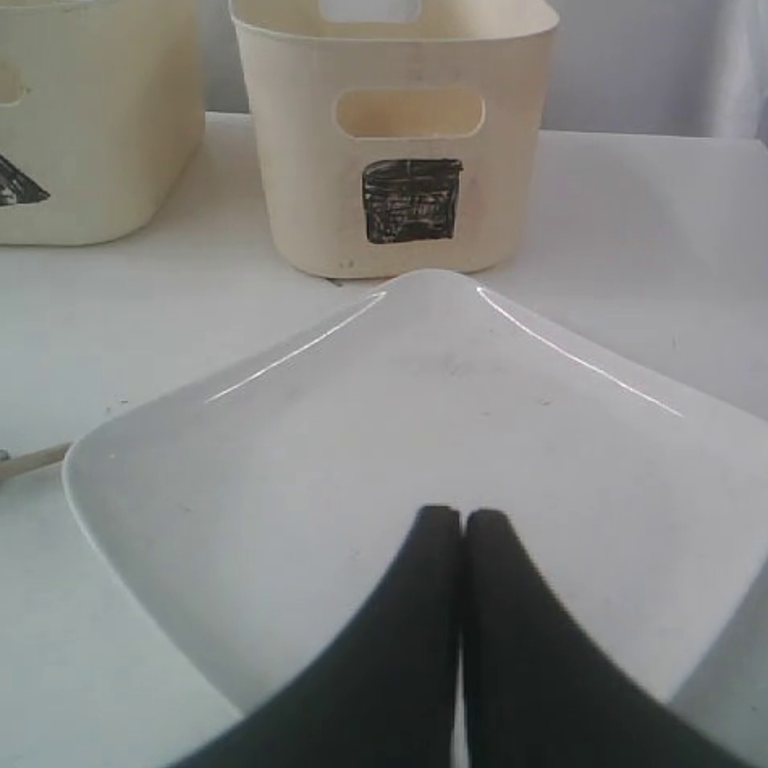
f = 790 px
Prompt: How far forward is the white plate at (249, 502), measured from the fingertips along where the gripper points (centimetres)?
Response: 20.2

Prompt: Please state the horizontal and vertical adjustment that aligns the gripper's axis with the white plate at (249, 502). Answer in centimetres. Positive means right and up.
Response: (-8.9, -11.2)

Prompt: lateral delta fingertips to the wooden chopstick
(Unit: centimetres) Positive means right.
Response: -19.3

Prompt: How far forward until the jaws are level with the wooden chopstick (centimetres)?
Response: 21.5

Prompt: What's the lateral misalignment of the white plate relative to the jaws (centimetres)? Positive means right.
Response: -8.9

